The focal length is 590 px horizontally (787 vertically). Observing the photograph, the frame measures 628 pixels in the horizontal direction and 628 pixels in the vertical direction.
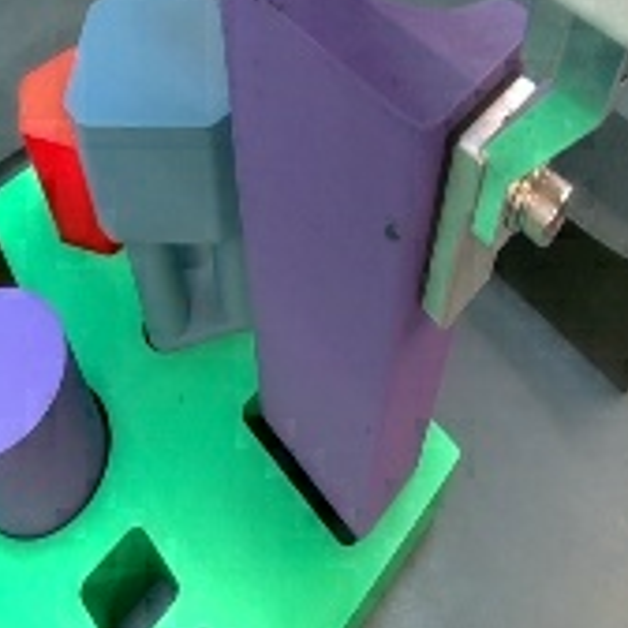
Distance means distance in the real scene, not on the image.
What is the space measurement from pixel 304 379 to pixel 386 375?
0.151 feet

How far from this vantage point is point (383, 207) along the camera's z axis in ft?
0.402

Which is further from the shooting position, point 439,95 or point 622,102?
point 622,102

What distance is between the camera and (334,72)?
0.379 feet

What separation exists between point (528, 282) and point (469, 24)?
227 mm

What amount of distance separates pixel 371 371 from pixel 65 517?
13.2 centimetres

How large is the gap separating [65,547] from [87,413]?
0.038m

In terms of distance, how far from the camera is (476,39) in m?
0.117

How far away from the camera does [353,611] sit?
0.689 feet

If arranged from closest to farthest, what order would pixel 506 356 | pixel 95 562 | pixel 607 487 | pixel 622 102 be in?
pixel 95 562
pixel 607 487
pixel 506 356
pixel 622 102

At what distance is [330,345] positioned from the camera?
0.170 metres

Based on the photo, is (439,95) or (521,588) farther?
(521,588)

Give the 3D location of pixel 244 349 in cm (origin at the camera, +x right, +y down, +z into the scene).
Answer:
(-3.0, 1.2, 25.6)

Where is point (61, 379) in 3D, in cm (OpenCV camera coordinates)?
(-8.2, 1.6, 19.0)

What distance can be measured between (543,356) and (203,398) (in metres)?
0.186

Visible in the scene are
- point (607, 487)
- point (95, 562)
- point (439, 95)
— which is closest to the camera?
point (439, 95)

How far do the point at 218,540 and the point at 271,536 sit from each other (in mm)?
20

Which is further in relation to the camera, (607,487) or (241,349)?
(607,487)

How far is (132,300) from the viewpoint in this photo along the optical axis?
0.265 meters

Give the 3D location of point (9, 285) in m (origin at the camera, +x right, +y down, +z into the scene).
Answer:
(-0.129, -0.009, 0.247)

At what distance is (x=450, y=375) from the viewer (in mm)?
311

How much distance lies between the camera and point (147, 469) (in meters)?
0.230

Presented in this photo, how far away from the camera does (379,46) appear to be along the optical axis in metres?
0.115
